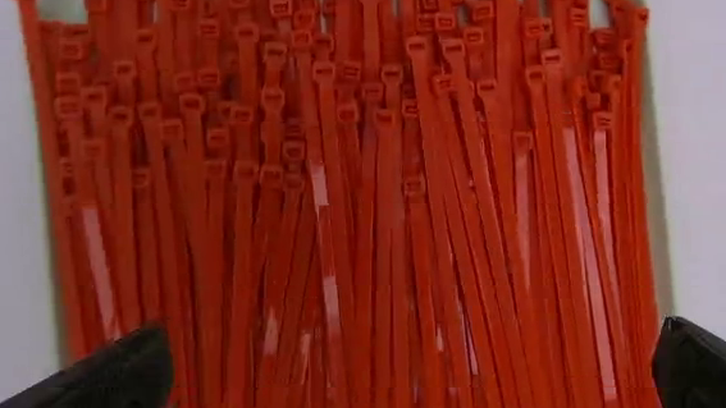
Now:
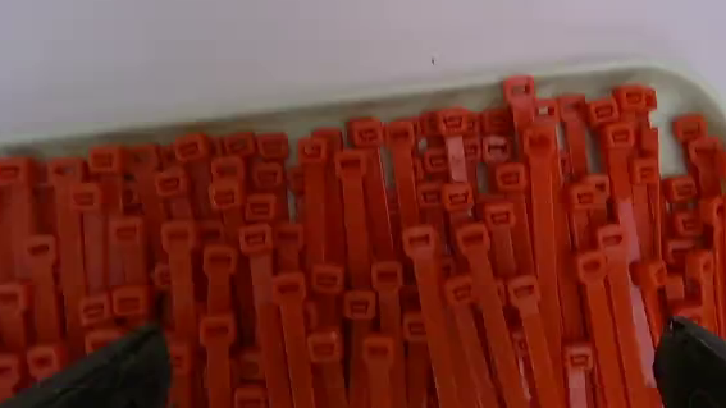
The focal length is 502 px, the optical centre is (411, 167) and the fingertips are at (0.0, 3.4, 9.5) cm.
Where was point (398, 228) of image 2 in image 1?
[401, 43]
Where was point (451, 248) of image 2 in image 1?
[437, 60]
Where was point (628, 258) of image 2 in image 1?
[561, 76]
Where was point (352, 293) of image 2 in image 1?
[367, 83]
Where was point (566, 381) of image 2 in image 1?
[513, 157]
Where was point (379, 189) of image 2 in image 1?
[389, 14]
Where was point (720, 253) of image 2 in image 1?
[627, 79]
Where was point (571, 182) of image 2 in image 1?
[525, 19]
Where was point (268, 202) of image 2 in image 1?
[310, 15]
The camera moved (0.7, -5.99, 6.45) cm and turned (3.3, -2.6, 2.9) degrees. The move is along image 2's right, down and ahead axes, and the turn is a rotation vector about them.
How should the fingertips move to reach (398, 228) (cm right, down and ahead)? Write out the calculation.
Same point in image 1: (401, 43)
Lens distortion: small
Corrected for the turn = (401, 43) rotated by (-3.3, 2.6, -2.9) degrees = (418, 73)
Disparity in y = 73 - 228 = -155 px
Pixels from centre = 73 - 167 = -94 px
Depth = (focal length * move down - pixels from centre * move ahead) / disparity = (502 * (-5.99) - (-94) * 6.45) / (-155) = (-3006.98 - (-606.3)) / (-155) = -2400.68 / (-155) = 15.5 cm
Right of the camera = (x - centre x) * depth / focal length = (398 - 411) * 15.5 / 502 = -0.4 cm
Down from the camera = (y - centre y) * depth / focal length = (228 - 167) * 15.5 / 502 = 1.9 cm
Offset = (right, down, depth) - fingertips = (-0.4, 1.9, 15.5) - (0.0, 3.4, 9.5) = (-0.4, -1.5, 6.0) cm
Would closing now pinch that exact spot? no
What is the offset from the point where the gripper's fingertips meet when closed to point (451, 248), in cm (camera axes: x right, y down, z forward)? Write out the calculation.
Same point in image 1: (437, 60)
Lens distortion: small
Corrected for the turn = (437, 60) rotated by (-3.3, 2.6, -2.9) degrees = (455, 88)
Disparity in y = 88 - 248 = -160 px
Pixels from centre = 88 - 167 = -79 px
Depth = (focal length * move down - pixels from centre * move ahead) / disparity = (502 * (-5.99) - (-79) * 6.45) / (-160) = (-3006.98 - (-509.55)) / (-160) = -2497.43 / (-160) = 15.6 cm
Right of the camera = (x - centre x) * depth / focal length = (451 - 411) * 15.6 / 502 = 1.2 cm
Down from the camera = (y - centre y) * depth / focal length = (248 - 167) * 15.6 / 502 = 2.5 cm
Offset = (right, down, depth) - fingertips = (1.2, 2.5, 15.6) - (0.0, 3.4, 9.5) = (1.2, -0.9, 6.1) cm
Would closing now pinch that exact spot? no
